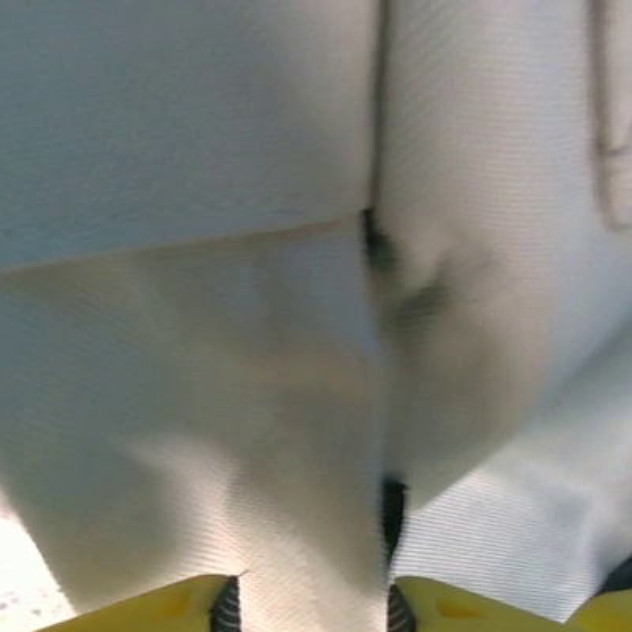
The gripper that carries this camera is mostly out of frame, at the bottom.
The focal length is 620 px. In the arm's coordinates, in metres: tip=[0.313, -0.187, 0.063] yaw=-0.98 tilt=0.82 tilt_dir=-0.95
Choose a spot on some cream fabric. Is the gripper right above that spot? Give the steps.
Cream fabric: at (110, 194)
Where the gripper would land: (213, 536)
Error right in the image ~ -0.012 m
Error up in the image ~ 0.060 m
Image right, in the arm's axes = (cos(yaw), sin(yaw)) = (cos(-0.98), sin(-0.98)) = (0.557, -0.830)
Image up, in the arm's axes = (-sin(yaw), cos(yaw)) = (0.830, 0.557)
Move = error right * image right + error up * image up = -0.012 * (0.557, -0.830) + 0.060 * (0.830, 0.557) = (0.043, 0.043) m
Goal = tip + move = (0.313, -0.187) + (0.043, 0.043) = (0.356, -0.144) m
Distance to move = sqrt(0.043**2 + 0.043**2) = 0.061 m
Lined up (within 0.02 m)? 0.061 >= 0.02, so no
